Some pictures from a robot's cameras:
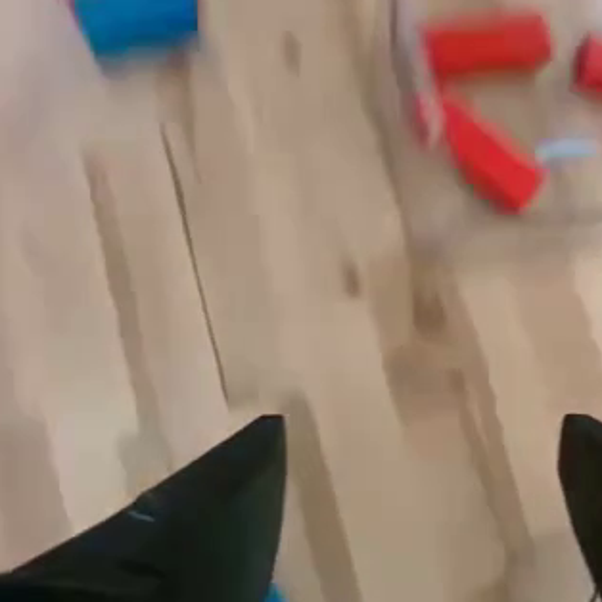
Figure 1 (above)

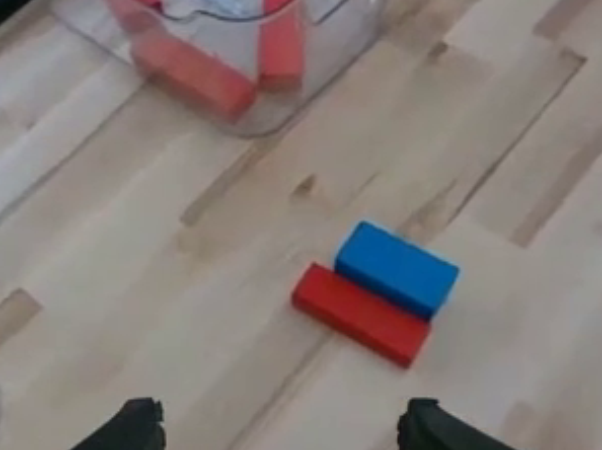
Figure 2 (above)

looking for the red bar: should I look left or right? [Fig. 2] left
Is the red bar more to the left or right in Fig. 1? right
